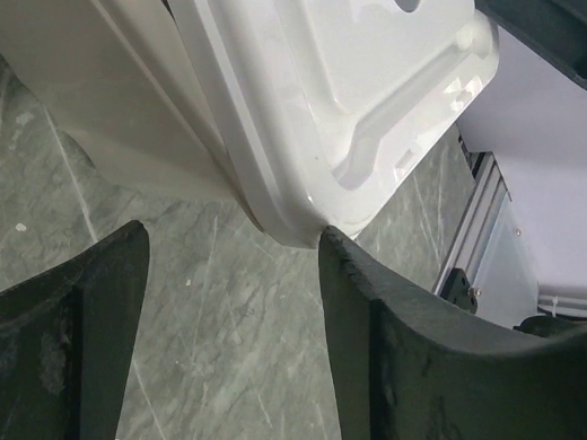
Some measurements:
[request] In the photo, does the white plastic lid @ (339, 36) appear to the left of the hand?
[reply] no
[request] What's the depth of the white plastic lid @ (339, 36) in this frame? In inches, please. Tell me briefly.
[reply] 6.5 inches, roughly.
